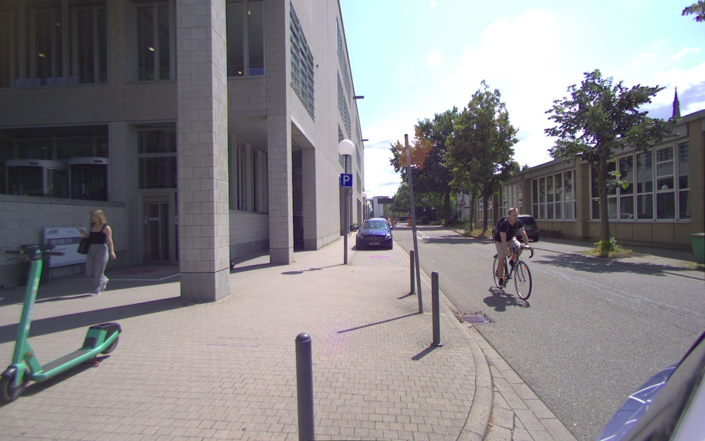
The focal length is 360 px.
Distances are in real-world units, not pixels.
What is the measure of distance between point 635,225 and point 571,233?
5.82m

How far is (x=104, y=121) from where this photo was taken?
12.3 meters

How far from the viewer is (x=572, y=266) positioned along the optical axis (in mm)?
10417

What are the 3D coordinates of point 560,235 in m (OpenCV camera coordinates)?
(14.00, 1.20, 23.95)

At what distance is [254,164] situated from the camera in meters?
18.0

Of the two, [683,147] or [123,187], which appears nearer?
[123,187]

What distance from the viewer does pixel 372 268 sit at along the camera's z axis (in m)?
10.8

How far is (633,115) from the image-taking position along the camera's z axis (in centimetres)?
1298

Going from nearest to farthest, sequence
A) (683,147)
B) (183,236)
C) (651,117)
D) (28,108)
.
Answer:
(183,236)
(651,117)
(28,108)
(683,147)

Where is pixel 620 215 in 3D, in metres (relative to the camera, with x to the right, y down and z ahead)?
(13.49, -0.03, 18.03)

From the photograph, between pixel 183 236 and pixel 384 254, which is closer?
pixel 183 236

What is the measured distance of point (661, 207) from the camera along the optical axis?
51.4ft

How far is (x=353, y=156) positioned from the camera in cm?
4897

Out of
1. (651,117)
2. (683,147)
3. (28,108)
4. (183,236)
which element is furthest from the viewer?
(683,147)

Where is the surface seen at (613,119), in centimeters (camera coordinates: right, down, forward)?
(909, -318, 1248)

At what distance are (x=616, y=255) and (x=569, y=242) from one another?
6.97 meters

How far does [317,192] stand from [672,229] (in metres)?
15.1

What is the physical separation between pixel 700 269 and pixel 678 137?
790 cm

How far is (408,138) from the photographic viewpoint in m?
6.44

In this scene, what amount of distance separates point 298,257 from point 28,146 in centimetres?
1356

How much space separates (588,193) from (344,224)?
19.1 metres

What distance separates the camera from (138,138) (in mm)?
12958

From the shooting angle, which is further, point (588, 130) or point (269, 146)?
point (588, 130)
